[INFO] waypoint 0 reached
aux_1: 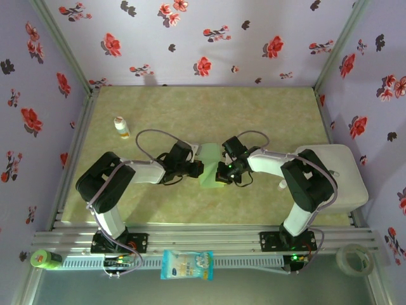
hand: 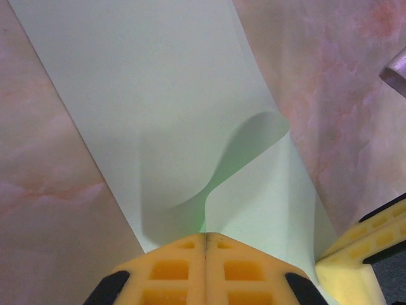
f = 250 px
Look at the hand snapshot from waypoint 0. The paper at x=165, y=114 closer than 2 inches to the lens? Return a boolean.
false
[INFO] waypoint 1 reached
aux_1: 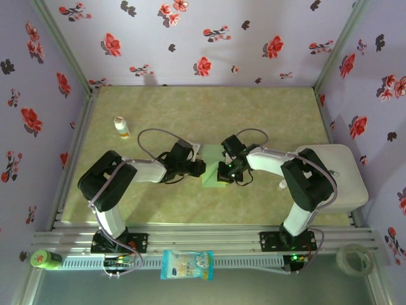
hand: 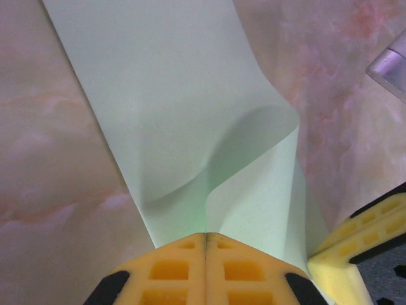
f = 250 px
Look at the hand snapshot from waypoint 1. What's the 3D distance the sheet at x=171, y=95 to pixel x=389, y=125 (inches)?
The 3D distance between the sheet at x=171, y=95 and pixel x=389, y=125 comes to 8.1 inches.
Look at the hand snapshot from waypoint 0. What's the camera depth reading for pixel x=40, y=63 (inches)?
The range from the camera to pixel x=40, y=63 is 3.5 inches.
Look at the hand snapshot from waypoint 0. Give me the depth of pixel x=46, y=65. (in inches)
Along the camera's viewing axis, pixel x=46, y=65 is 3.5 inches out.
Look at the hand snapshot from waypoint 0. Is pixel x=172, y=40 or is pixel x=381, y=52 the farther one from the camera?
Of pixel x=172, y=40 and pixel x=381, y=52, the more distant from the viewpoint is pixel x=381, y=52.
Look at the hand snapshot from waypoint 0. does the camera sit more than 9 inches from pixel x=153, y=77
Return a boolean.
false
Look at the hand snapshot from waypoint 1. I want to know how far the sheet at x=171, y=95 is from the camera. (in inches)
The z-distance from the camera to the sheet at x=171, y=95 is 4.5 inches.
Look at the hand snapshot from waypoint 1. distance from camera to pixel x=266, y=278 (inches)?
From where the picture was taken, pixel x=266, y=278 is about 2.5 inches away.
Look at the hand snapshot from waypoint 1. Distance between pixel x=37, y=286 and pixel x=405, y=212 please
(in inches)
The distance from pixel x=37, y=286 to pixel x=405, y=212 is 5.7 inches.
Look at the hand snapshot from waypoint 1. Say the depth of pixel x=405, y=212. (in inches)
The camera sees pixel x=405, y=212 at a depth of 4.2 inches.
